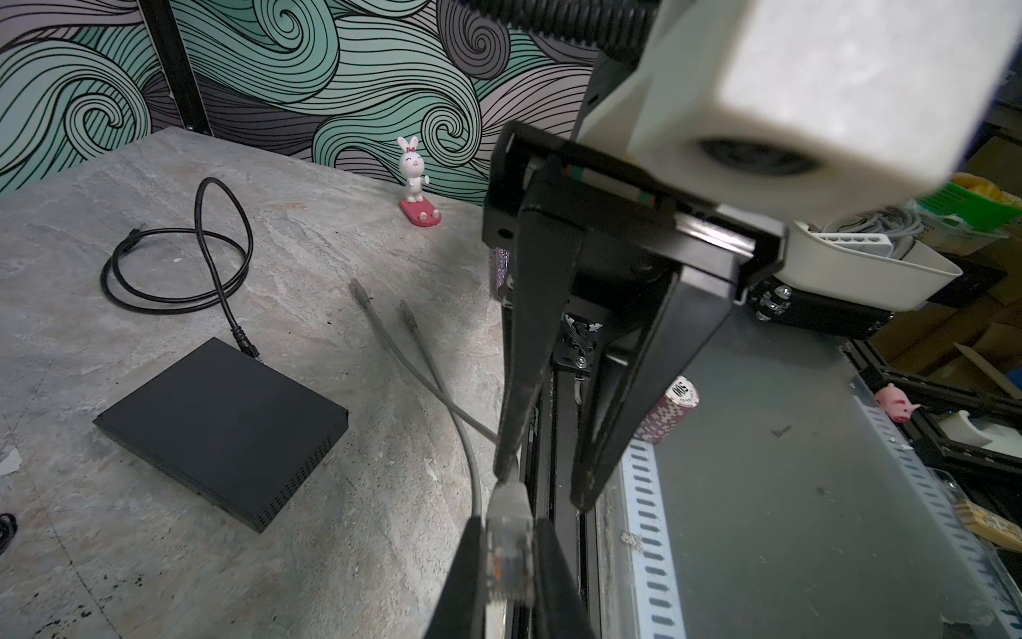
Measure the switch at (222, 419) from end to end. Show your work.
Actual size ~ 16.2 cm
Opposite edges: (155, 377), (309, 475)
Size in pixels = sqrt((309 - 155)**2 + (475 - 377)**2) = 183 px
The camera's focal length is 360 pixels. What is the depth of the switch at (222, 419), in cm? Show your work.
Distance = focal length * actual size / size in pixels = 360 * 16.2 / 183 = 31.9 cm
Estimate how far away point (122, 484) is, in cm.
27.9
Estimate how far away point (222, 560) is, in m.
0.260
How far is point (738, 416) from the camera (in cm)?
45.0
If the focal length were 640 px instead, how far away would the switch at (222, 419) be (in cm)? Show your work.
Distance = focal length * actual size / size in pixels = 640 * 16.2 / 183 = 56.7 cm
